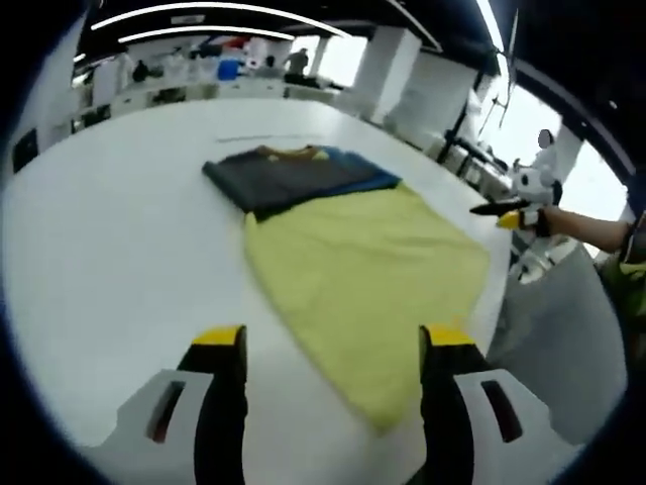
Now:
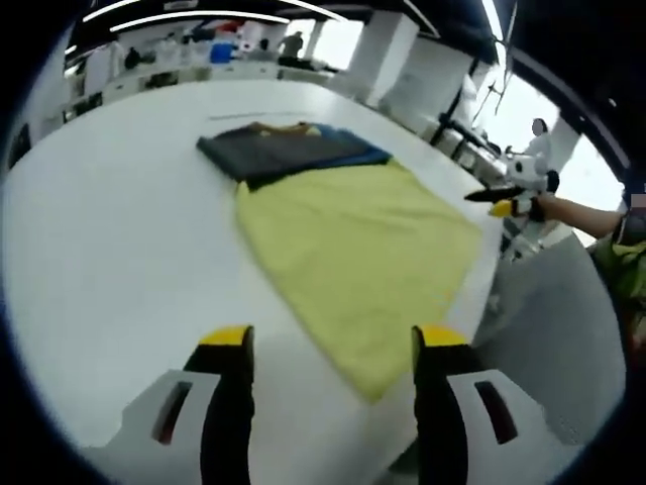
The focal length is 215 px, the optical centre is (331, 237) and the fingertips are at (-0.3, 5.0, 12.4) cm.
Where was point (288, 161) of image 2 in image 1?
[295, 188]
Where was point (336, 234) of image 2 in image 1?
[346, 268]
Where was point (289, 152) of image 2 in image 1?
[296, 178]
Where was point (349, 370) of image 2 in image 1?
[358, 404]
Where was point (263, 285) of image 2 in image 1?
[271, 319]
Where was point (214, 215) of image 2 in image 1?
[221, 247]
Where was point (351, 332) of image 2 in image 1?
[360, 367]
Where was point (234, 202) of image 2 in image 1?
[242, 234]
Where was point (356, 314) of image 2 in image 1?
[365, 348]
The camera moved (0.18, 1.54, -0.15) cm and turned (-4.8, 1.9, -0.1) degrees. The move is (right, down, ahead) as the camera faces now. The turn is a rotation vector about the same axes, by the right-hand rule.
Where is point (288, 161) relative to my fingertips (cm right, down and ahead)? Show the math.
Same point in image 1: (295, 188)
Lens distortion: small
Without the rotation = (295, 188) rotated by (4.8, -1.9, 0.1) degrees = (287, 168)
Parallax in y = 168 − 161 = 7 px, too small to triangulate
Estimated depth ≈ 27.9 cm
Right of the camera ≈ -6.0 cm
Down from the camera ≈ -10.4 cm
Offset = (right, down, depth) − fingertips = (-6.0, -10.4, 27.9) − (-0.3, 5.0, 12.4) = (-5.7, -15.4, 15.5) cm
Would the fingertips close on that exact spot? no
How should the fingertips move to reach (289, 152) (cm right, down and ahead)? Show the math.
Same point in image 1: (296, 178)
Lens distortion: small
Without the rotation = (296, 178) rotated by (4.8, -1.9, 0.1) degrees = (288, 158)
Parallax in y = 158 − 152 = 6 px, too small to triangulate
Estimated depth ≈ 30.3 cm
Right of the camera ≈ -6.4 cm
Down from the camera ≈ -12.8 cm
Offset = (right, down, depth) − fingertips = (-6.4, -12.8, 30.3) − (-0.3, 5.0, 12.4) = (-6.1, -17.8, 17.9) cm
Would the fingertips close on that exact spot? no
